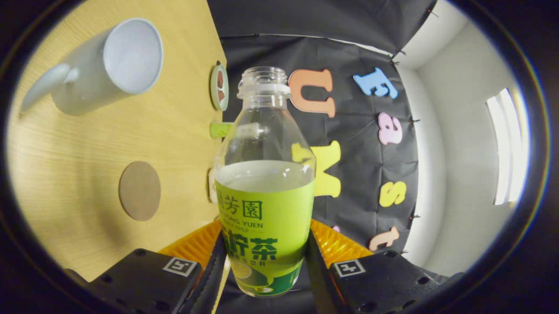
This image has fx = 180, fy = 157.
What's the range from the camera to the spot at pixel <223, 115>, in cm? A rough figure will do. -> 80
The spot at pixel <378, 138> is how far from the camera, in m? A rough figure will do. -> 0.98
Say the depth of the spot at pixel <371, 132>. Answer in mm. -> 980
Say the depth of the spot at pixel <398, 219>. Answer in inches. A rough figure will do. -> 39
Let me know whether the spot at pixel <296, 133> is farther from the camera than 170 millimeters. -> nope
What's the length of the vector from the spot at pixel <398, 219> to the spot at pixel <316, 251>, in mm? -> 1323
